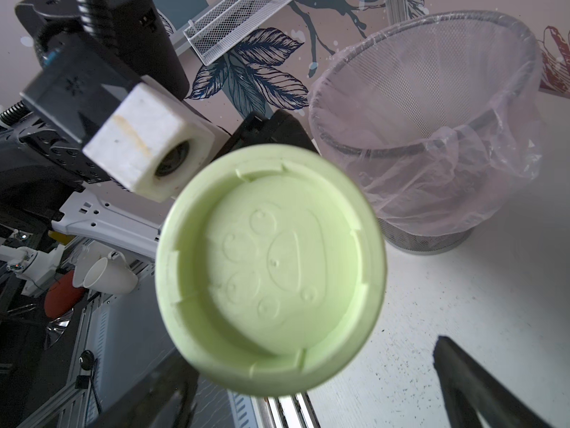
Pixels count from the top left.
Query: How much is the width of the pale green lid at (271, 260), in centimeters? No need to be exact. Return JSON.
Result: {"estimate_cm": 8}
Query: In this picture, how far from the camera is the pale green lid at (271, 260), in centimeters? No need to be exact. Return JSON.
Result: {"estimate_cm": 9}
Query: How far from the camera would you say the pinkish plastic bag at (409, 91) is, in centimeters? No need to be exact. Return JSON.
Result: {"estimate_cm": 39}
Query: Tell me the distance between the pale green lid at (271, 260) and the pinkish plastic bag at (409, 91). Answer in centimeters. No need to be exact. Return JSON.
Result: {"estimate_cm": 40}
